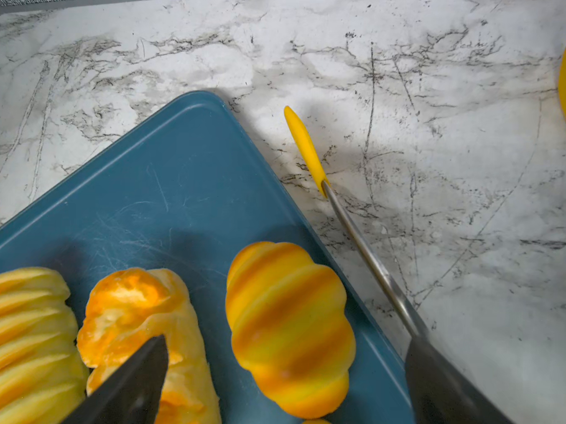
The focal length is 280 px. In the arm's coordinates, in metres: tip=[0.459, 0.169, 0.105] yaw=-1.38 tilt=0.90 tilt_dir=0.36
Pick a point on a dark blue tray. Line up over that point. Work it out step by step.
Dark blue tray: pixel (180, 194)
Where the gripper would land: (305, 348)
Error right in the image ≈ -0.107 m
Error up in the image ≈ 0.101 m
Image right, in the arm's axes = (cos(yaw), sin(yaw)) = (cos(-1.38), sin(-1.38)) = (0.190, -0.982)
Image up, in the arm's axes = (-sin(yaw), cos(yaw)) = (0.982, 0.190)
Move = error right × image right + error up × image up = -0.107 × (0.190, -0.982) + 0.101 × (0.982, 0.190) = (0.079, 0.124) m
New position = tip + move = (0.459, 0.169) + (0.079, 0.124) = (0.538, 0.293) m
Distance to move = √(0.079² + 0.124²) = 0.147 m
Lined up to begin with (within 0.02 m)? 0.147 ≥ 0.02, so no
